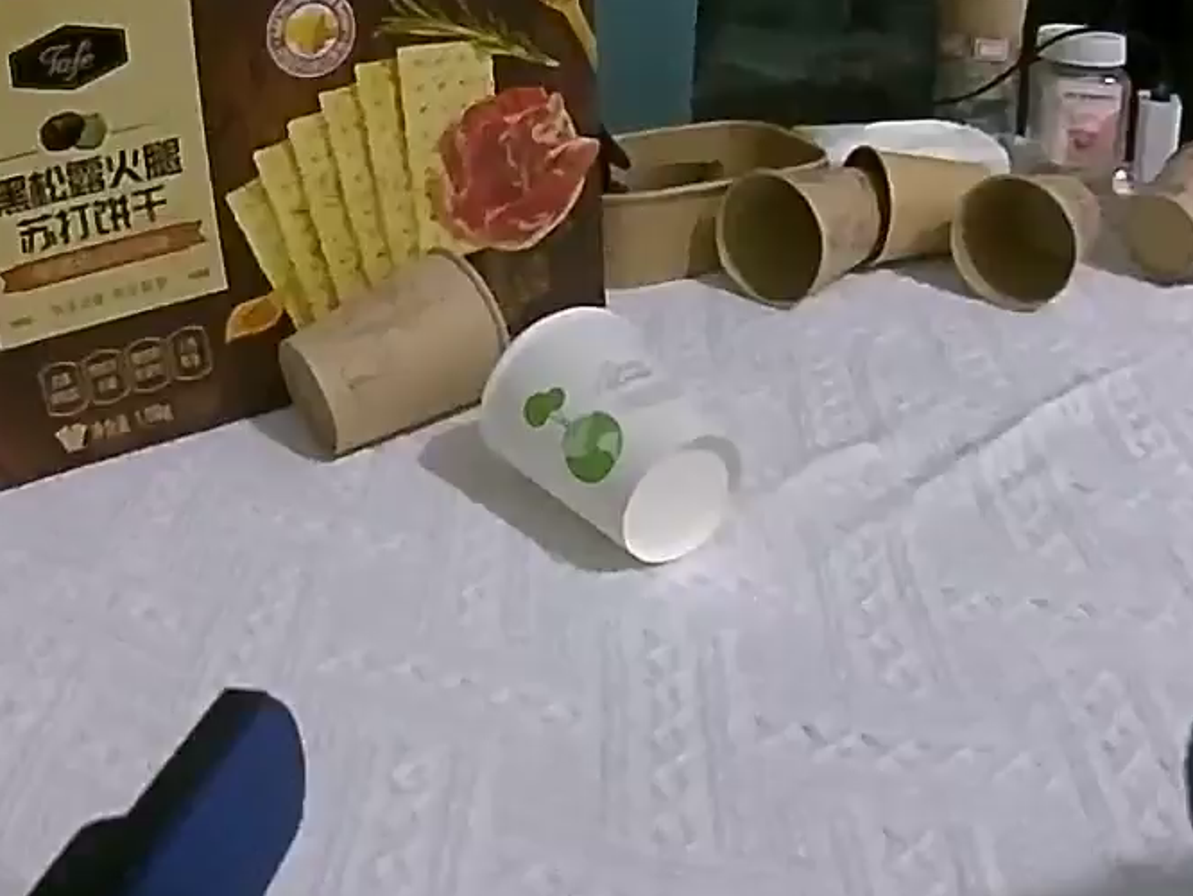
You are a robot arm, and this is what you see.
Question: If a scanner bar swept this photo starting at its right side, which would it pass over sooner, the brown paper cup seen at (400, 355) or the white paper cup seen at (579, 413)?
Answer: the white paper cup

Question: In a pixel editor, which arrow, right or left, would you hold to drag a marker placed on the brown paper cup seen at (400, 355) over to the white paper cup seen at (579, 413)?
Answer: right

